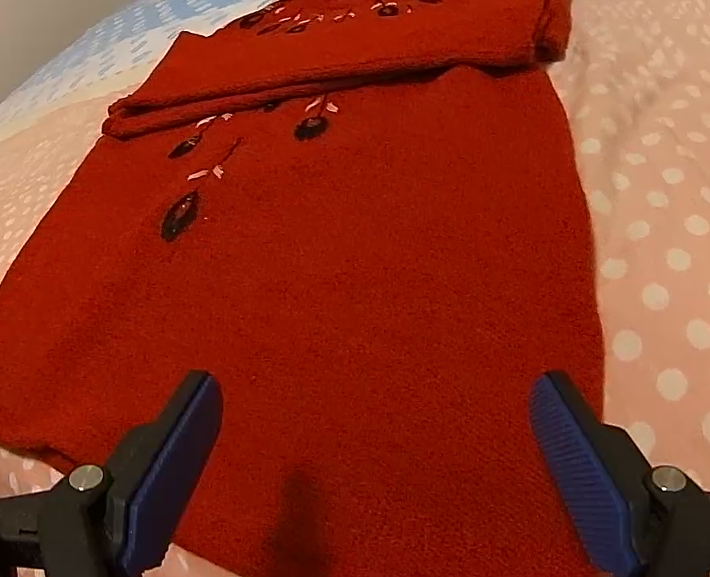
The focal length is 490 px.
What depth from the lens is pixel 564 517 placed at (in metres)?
0.113

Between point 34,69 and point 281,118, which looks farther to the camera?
point 34,69

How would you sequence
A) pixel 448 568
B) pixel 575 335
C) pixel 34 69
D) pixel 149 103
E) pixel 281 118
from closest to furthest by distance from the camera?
pixel 448 568 < pixel 575 335 < pixel 281 118 < pixel 149 103 < pixel 34 69

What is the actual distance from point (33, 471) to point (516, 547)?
218mm

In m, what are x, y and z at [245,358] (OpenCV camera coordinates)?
(-0.041, 0.026, 0.179)

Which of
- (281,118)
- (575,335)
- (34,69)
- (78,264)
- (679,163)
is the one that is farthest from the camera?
(34,69)

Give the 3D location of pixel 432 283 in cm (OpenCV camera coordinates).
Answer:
(2.7, -0.2, 17.0)

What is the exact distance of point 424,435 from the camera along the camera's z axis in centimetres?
14.1

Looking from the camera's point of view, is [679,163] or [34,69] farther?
[34,69]

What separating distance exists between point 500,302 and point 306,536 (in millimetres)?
96

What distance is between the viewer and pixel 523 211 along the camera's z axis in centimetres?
17.2

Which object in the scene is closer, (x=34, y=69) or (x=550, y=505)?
(x=550, y=505)

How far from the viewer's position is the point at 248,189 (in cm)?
24.3

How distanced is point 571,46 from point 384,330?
23.3 cm

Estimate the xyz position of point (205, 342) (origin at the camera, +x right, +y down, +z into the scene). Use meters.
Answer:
(-0.059, 0.022, 0.190)

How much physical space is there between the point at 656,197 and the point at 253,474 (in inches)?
7.09

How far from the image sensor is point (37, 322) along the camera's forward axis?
242mm

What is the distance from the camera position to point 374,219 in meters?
0.200

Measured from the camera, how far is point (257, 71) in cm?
34.0

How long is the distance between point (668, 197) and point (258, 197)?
18.6 centimetres

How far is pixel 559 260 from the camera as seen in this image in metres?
0.154

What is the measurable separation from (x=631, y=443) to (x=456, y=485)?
62mm

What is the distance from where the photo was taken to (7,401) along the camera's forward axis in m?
0.212
